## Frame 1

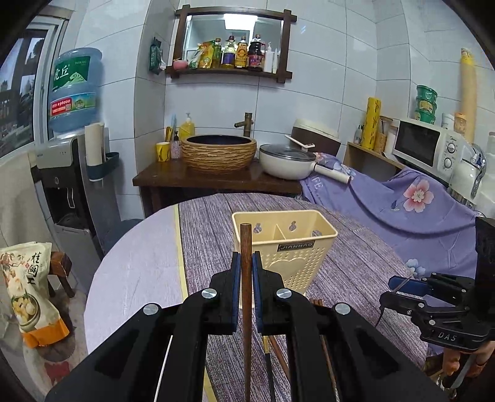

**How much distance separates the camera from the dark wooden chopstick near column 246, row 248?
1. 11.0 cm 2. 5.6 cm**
1.

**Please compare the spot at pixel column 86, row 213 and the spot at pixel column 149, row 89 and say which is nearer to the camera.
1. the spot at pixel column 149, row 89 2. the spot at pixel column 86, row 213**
2.

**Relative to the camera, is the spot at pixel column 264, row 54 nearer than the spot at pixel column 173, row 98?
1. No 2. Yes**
2.

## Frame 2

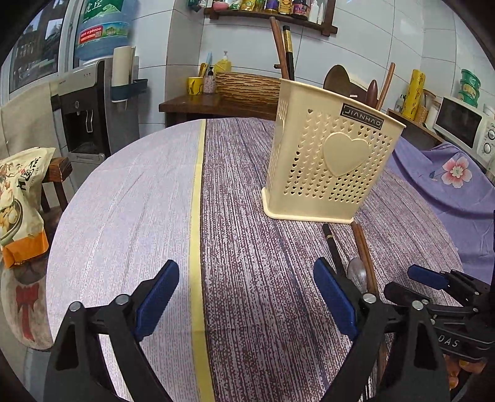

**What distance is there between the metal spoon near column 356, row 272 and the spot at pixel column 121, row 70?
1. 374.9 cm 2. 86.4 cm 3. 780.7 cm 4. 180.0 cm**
2.

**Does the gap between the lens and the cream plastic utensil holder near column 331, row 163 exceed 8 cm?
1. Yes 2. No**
1.

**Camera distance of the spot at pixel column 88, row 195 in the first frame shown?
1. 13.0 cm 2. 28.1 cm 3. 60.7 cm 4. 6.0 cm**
3.

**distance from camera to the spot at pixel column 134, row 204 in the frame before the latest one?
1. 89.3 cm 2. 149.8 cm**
1.

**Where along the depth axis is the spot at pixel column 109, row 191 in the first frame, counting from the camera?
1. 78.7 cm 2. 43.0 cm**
1.

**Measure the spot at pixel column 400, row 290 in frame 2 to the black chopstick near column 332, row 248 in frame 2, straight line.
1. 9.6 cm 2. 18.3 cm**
1.

